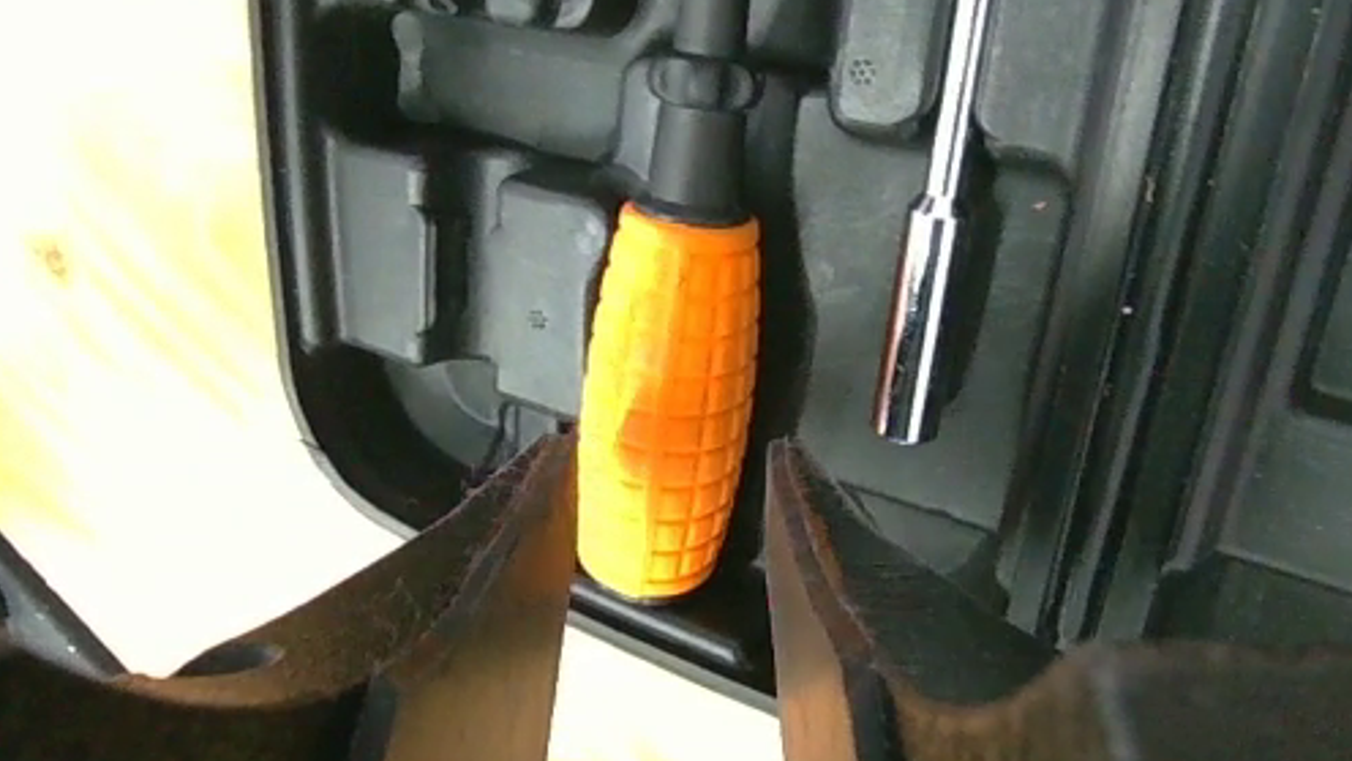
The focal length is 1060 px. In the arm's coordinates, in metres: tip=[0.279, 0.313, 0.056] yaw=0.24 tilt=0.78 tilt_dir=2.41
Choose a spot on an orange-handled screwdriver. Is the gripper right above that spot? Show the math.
Orange-handled screwdriver: pixel (663, 415)
Going straight down, the gripper lands at: (718, 435)
Offset right in the image ≈ -0.006 m
Offset up in the image ≈ 0.004 m
Image right, in the arm's axes = (cos(yaw), sin(yaw)) = (cos(0.24), sin(0.24)) = (0.971, 0.238)
Image up, in the arm's axes = (-sin(yaw), cos(yaw)) = (-0.238, 0.971)
Move = offset right × image right + offset up × image up = -0.006 × (0.971, 0.238) + 0.004 × (-0.238, 0.971) = (-0.007, 0.002) m
Target = tip + move = (0.279, 0.313) + (-0.007, 0.002) = (0.272, 0.315) m
Length of the move = √((-0.007)² + 0.002²) = 0.007 m
Lined up (within 0.02 m)? 0.007 < 0.02, so yes
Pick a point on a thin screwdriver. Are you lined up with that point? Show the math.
Thin screwdriver: pixel (906, 399)
Going straight down, the gripper lands at: (718, 435)
Offset right in the image ≈ 0.028 m
Offset up in the image ≈ 0.009 m
Image right, in the arm's axes = (cos(yaw), sin(yaw)) = (cos(0.24), sin(0.24)) = (0.971, 0.238)
Image up, in the arm's axes = (-sin(yaw), cos(yaw)) = (-0.238, 0.971)
Move = offset right × image right + offset up × image up = 0.028 × (0.971, 0.238) + 0.009 × (-0.238, 0.971) = (0.025, 0.015) m
Target = tip + move = (0.279, 0.313) + (0.025, 0.015) = (0.304, 0.328) m
Length of the move = √(0.025² + 0.015²) = 0.029 m
Lined up (within 0.02 m)? 0.029 ≥ 0.02, so no
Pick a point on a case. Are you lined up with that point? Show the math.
Case: pixel (1277, 375)
Going straight down, the gripper lands at: (718, 435)
Offset right in the image ≈ 0.074 m
Offset up in the image ≈ 0.020 m
Image right, in the arm's axes = (cos(yaw), sin(yaw)) = (cos(0.24), sin(0.24)) = (0.971, 0.238)
Image up, in the arm's axes = (-sin(yaw), cos(yaw)) = (-0.238, 0.971)
Move = offset right × image right + offset up × image up = 0.074 × (0.971, 0.238) + 0.020 × (-0.238, 0.971) = (0.067, 0.037) m
Target = tip + move = (0.279, 0.313) + (0.067, 0.037) = (0.346, 0.350) m
Length of the move = √(0.067² + 0.037²) = 0.077 m
Lined up (within 0.02 m)? 0.077 ≥ 0.02, so no
